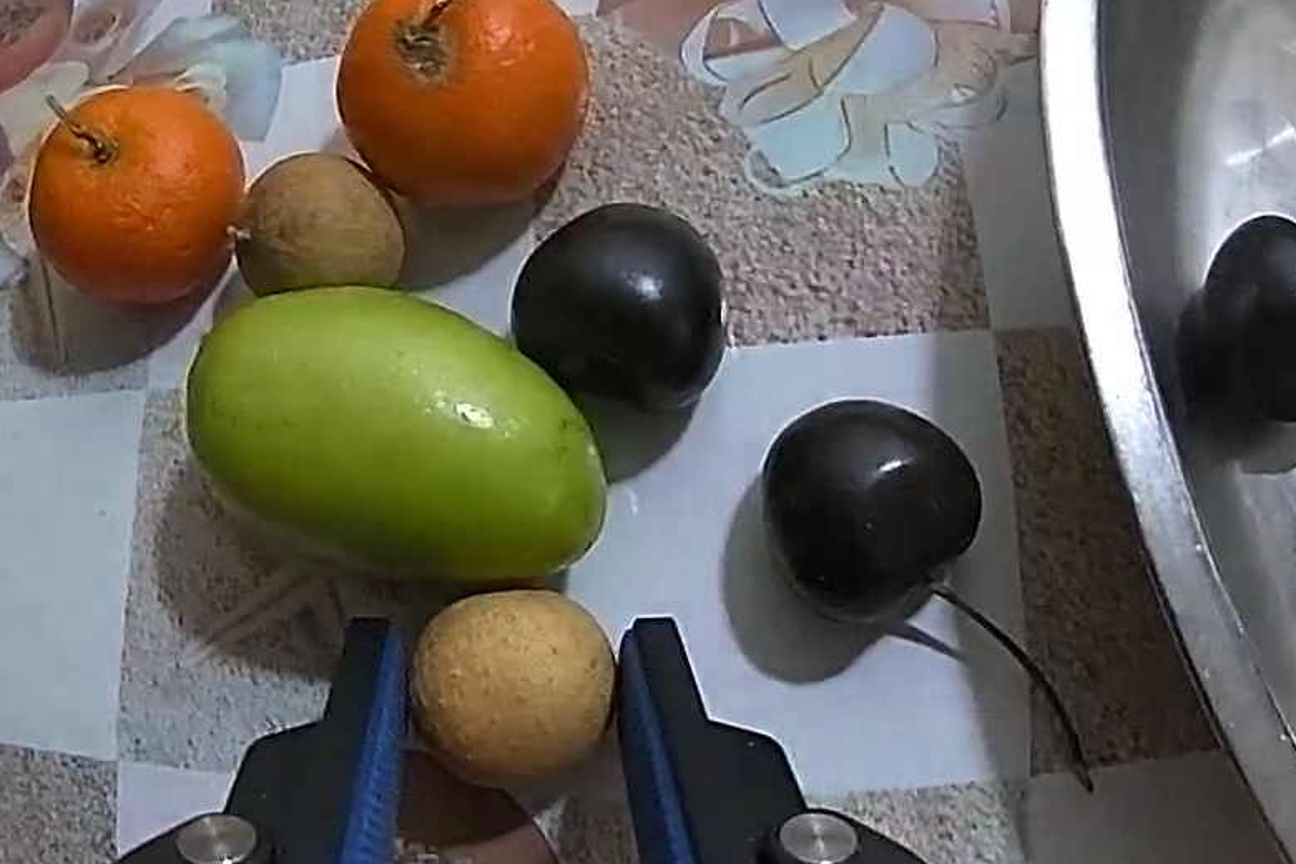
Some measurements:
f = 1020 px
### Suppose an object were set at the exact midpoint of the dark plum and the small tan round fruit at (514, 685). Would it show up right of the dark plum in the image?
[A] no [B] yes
A

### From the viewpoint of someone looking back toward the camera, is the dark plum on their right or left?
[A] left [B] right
A

